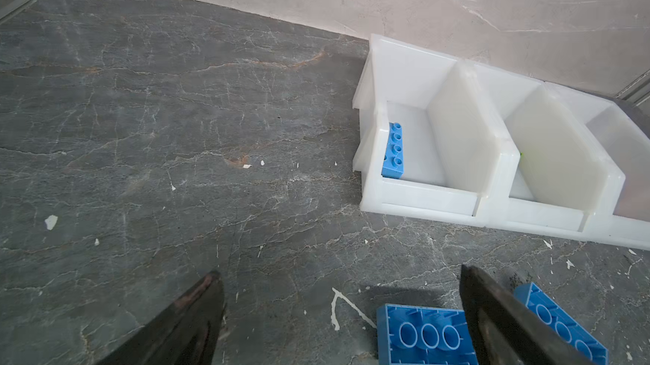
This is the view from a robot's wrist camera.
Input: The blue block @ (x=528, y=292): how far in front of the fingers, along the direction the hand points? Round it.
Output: About 7 cm
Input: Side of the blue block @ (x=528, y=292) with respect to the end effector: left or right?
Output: Right
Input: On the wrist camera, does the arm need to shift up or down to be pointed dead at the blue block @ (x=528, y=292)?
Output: Down
